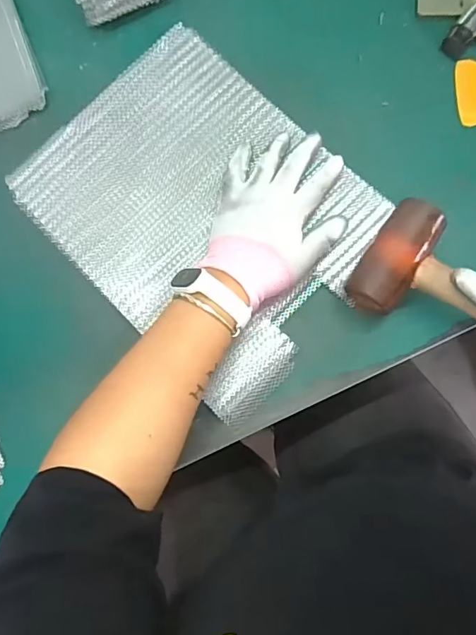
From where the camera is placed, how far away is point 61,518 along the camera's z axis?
0.933 ft

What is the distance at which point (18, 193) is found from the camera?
47.3 cm

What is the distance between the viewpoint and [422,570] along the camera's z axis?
24.8 cm

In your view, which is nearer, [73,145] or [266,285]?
[266,285]

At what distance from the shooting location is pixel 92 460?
0.313 m

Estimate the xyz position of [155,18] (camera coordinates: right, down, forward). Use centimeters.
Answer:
(-9.3, -33.6, 51.8)

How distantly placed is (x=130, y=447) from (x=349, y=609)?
16.9 cm

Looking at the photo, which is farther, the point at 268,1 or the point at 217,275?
the point at 268,1

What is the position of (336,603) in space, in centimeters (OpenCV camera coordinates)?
(5.3, 15.3, 24.1)

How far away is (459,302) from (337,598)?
0.823ft

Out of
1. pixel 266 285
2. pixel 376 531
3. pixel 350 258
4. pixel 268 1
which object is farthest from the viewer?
pixel 268 1

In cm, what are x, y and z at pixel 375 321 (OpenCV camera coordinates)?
(13.4, 0.3, 44.4)

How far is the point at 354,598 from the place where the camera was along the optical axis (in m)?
0.242

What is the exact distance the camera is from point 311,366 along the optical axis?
0.450m

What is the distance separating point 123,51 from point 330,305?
1.204 ft

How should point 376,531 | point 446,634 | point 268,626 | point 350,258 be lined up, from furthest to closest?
point 350,258, point 376,531, point 268,626, point 446,634

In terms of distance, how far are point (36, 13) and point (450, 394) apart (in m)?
1.035

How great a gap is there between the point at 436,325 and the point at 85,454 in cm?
32.2

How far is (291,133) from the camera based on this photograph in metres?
0.456

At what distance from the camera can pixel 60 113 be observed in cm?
51.5

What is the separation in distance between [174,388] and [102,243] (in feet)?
0.631

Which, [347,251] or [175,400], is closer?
[175,400]

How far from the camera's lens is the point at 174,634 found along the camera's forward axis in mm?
267
